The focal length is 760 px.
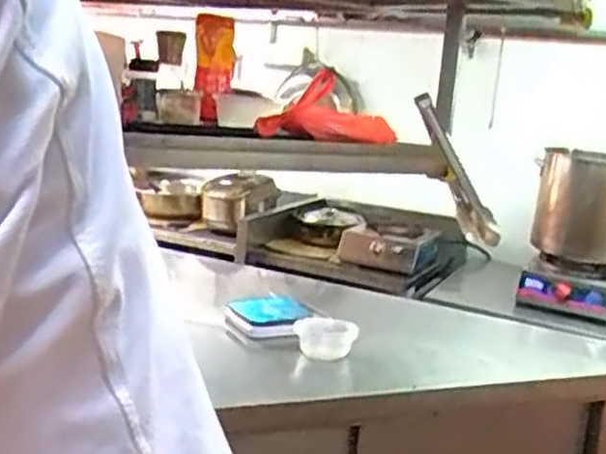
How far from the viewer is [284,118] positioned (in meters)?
1.23

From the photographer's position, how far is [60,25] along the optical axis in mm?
218

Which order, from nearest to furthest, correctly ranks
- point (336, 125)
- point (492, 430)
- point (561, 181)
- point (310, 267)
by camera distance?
1. point (336, 125)
2. point (492, 430)
3. point (561, 181)
4. point (310, 267)

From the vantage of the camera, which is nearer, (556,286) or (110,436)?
(110,436)

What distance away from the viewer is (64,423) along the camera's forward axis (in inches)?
9.14

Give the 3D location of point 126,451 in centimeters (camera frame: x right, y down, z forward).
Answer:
(-5.7, 7.2, 24.1)

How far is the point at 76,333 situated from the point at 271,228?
275.8 centimetres

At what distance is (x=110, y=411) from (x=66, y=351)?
0.083ft

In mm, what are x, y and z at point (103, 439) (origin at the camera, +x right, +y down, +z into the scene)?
(-63, 67, 238)

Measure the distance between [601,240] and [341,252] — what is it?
0.93 meters

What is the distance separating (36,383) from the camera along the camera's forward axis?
0.745 ft

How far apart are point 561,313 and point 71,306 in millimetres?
2631

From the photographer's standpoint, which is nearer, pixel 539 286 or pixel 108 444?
pixel 108 444

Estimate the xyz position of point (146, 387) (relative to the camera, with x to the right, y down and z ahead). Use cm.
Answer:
(-5.2, 5.3, 25.1)

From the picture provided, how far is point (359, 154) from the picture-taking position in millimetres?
1275

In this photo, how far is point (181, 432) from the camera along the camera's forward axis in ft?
0.88

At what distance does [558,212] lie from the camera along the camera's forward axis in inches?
101.63

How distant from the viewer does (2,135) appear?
0.20 metres

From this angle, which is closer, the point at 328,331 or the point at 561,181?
the point at 328,331

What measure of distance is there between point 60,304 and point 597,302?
8.109ft

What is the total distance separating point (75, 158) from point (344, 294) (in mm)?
2281

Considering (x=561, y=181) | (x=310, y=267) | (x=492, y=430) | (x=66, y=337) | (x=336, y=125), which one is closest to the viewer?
(x=66, y=337)

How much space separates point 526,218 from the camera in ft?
8.99
